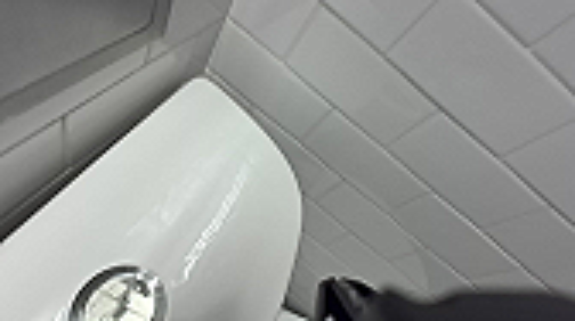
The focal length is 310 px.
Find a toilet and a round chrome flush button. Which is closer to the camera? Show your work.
Toilet: pixel (159, 240), depth ≈ 23.7 cm
Round chrome flush button: pixel (121, 295), depth ≈ 21.0 cm
Comparison: 21.0 < 23.7
Closer to the camera: round chrome flush button
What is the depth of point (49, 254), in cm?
20.2
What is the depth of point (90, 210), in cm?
22.5
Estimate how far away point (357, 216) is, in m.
0.444
